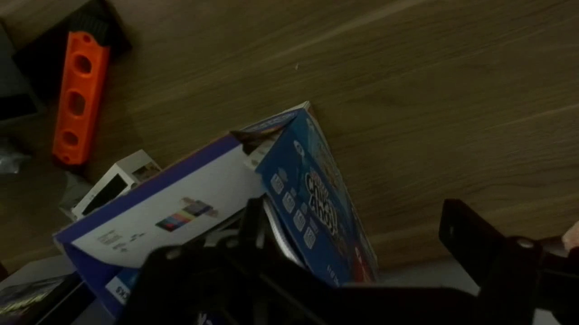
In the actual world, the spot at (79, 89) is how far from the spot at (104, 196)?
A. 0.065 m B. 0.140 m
B.
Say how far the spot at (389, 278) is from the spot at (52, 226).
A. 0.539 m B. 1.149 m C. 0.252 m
A.
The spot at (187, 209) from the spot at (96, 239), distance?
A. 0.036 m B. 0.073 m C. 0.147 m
B.
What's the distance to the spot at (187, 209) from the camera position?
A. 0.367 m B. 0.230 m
B.
